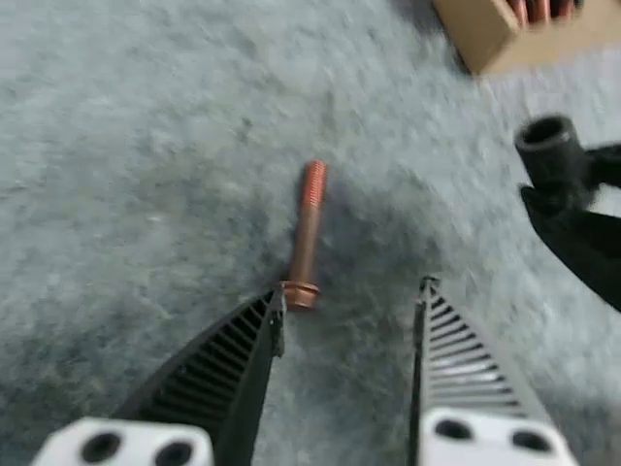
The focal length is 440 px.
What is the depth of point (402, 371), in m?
0.20
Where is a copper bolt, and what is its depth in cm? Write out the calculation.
Position in the image: (306, 228)
Edge pixels: (301, 308), (311, 161)
Size in the image = √((311 - 301)² + (308 - 161)²) = 147 px
Physical size ≈ 7.6 cm
Depth = focal length · physical size / size in the image = 440 · 7.6 / 147 = 22.7 cm
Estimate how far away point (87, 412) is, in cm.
18.0
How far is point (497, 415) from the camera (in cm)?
7.8
